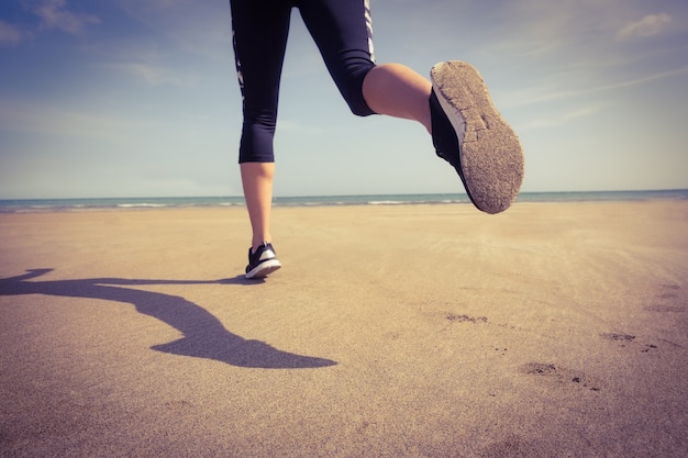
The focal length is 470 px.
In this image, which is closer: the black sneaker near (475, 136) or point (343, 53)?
It looks like the black sneaker near (475, 136) is nearer.

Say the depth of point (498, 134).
Around 29.7 in.

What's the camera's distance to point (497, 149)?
Around 29.3 in.

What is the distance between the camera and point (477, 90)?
That's 30.7 in.

